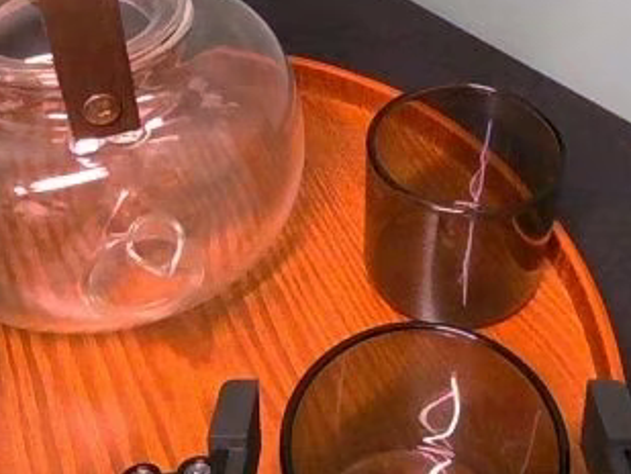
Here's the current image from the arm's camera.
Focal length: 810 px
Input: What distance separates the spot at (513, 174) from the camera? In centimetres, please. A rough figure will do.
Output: Around 29 cm.
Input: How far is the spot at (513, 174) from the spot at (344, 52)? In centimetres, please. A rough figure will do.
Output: 15 cm
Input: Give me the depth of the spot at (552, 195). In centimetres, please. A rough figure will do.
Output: I'd estimate 25 cm.
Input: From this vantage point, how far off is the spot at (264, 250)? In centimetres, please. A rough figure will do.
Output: Approximately 29 cm.
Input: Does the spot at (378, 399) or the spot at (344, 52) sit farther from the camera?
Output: Probably the spot at (344, 52).
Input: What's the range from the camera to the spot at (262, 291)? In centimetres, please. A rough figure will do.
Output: 29 cm.
